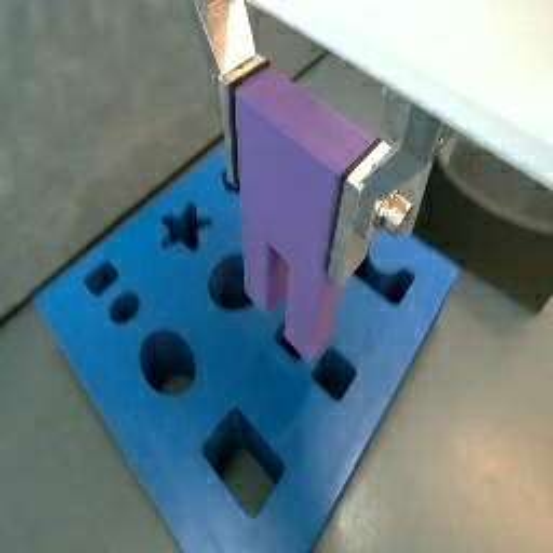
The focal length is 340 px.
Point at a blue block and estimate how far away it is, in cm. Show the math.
Position in the image: (156, 309)
Edges: (67, 270), (372, 432)
Size in pixels = sqrt((372 - 67)^2 + (432 - 270)^2) = 345 px
True size: about 24.2 cm
Distance from the camera = focal length * true size / size in pixels = 340 * 24.2 / 345 = 23.8 cm
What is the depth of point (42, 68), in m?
0.33
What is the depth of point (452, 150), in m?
0.37
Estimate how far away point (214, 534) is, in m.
0.17
